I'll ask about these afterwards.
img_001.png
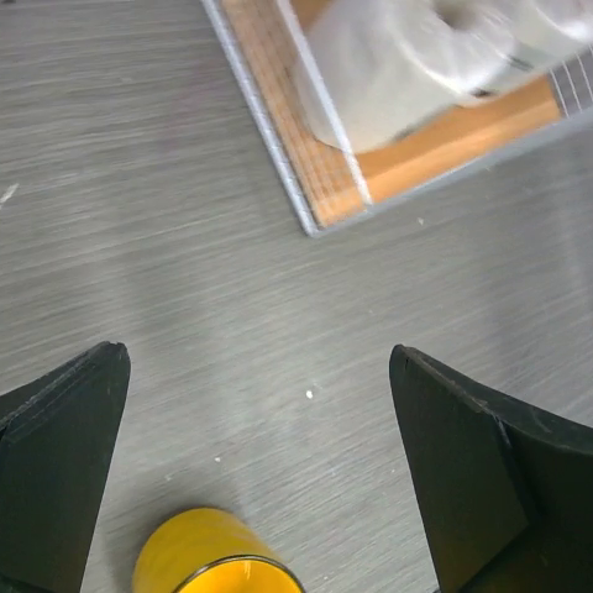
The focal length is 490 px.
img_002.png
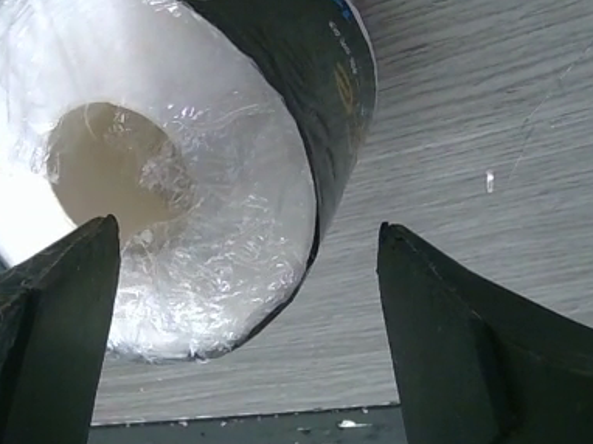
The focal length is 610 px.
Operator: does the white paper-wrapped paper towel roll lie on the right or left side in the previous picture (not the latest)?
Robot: Right.
